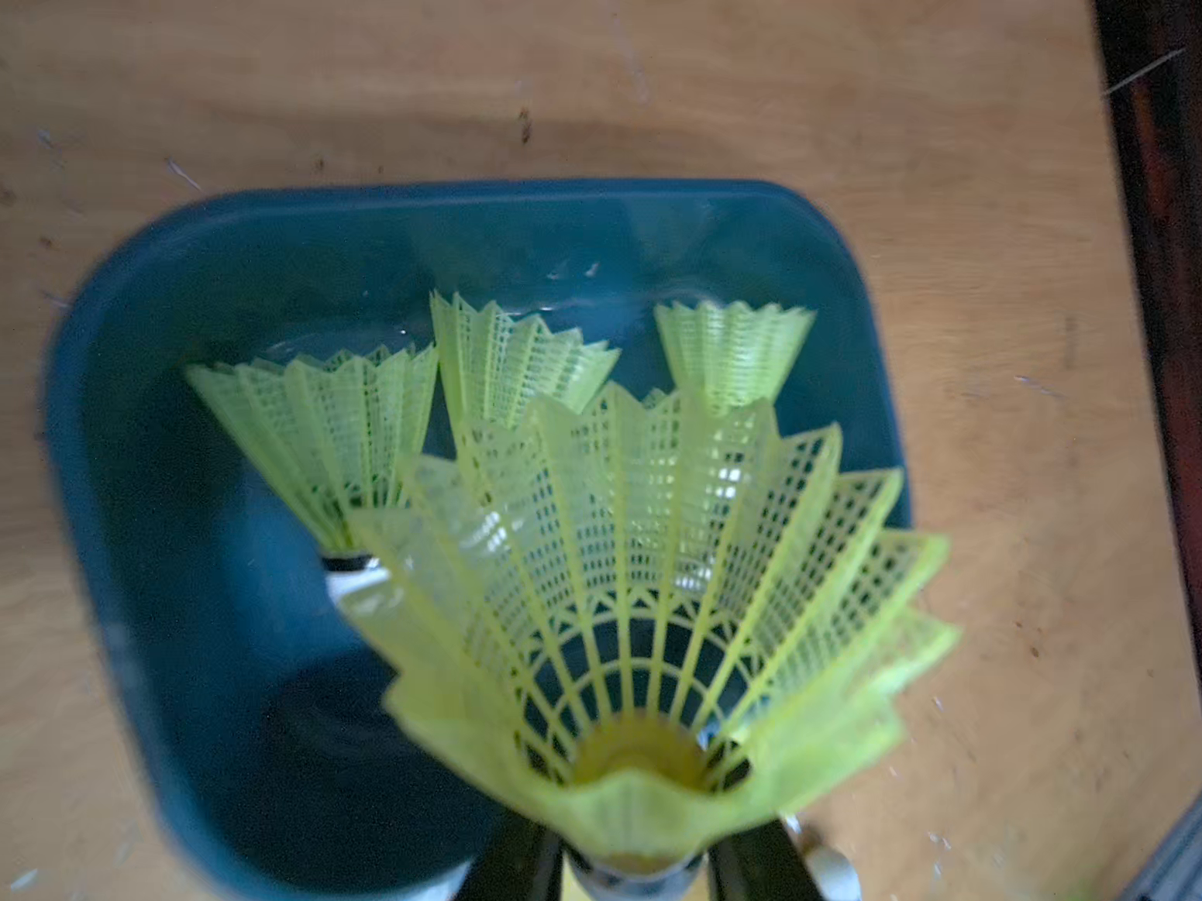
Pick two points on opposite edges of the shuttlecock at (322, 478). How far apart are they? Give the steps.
Actual size ≈ 5.3 cm
Opposite edges: (310, 358), (330, 557)
Apparent size = √((330 − 310)² + (557 − 358)²) = 200 px
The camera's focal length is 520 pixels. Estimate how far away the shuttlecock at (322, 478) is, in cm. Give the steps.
Depth = focal length × actual size / apparent size = 520 × 5.3 / 200 = 13.8 cm
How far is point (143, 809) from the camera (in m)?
0.15
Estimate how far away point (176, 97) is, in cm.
16.3
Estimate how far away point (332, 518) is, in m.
0.15
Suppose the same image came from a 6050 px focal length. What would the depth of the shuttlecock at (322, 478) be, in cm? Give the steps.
Depth = focal length × actual size / apparent size = 6050 × 5.3 / 200 = 160.3 cm
